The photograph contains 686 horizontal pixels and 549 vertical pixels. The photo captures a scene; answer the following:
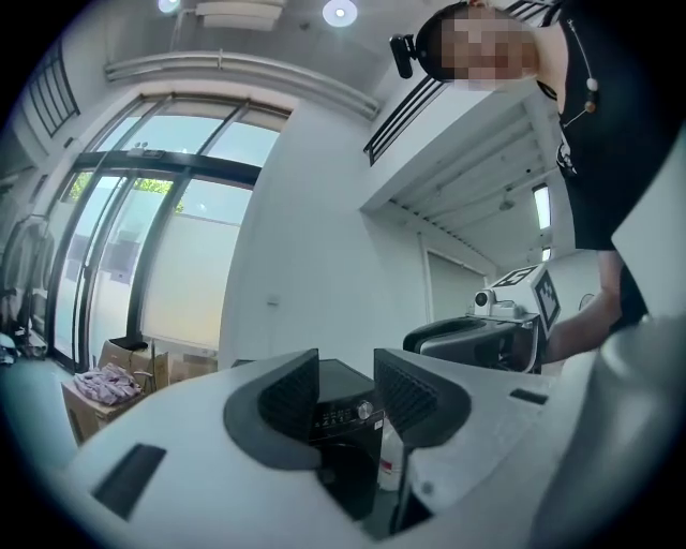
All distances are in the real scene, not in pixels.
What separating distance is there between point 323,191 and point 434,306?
2.23 metres

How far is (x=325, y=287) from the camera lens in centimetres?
143.3

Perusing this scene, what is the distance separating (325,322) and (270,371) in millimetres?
1363

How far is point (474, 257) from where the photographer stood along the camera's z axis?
10.358ft

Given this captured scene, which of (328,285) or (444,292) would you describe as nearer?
(328,285)

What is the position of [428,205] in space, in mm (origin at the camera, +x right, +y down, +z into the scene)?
(1179, -949, 2039)

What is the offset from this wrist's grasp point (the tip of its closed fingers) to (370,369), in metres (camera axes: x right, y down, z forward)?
(0.246, 0.911, 1.341)

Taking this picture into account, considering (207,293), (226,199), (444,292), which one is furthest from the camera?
(444,292)

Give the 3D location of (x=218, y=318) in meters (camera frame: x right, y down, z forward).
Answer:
(-1.152, 0.426, 1.221)

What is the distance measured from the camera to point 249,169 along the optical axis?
152.5 cm

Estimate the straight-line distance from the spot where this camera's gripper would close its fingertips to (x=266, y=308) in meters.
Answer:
1.24

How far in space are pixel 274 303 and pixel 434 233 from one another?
8.563 ft

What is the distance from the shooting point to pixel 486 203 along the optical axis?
1750 millimetres

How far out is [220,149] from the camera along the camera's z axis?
4.712ft

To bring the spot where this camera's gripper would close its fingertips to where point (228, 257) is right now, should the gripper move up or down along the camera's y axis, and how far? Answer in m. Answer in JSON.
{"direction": "up", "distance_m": 0.193}

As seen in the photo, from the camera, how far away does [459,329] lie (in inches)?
6.37

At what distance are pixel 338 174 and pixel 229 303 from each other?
1818 millimetres

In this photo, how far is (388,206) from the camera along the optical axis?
205.5 cm

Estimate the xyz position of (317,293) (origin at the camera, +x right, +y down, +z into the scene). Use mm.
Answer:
(-234, 183, 1388)

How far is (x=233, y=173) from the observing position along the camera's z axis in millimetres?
1443

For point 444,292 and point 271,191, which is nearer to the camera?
point 271,191

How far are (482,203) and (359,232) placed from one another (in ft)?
6.09

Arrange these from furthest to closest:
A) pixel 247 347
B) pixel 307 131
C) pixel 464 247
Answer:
pixel 464 247
pixel 307 131
pixel 247 347

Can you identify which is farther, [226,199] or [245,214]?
[226,199]

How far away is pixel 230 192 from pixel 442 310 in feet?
10.95

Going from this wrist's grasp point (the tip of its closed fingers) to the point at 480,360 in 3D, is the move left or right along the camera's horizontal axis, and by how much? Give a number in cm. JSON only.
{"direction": "right", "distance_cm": 10.4}

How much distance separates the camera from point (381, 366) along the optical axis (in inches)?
3.57
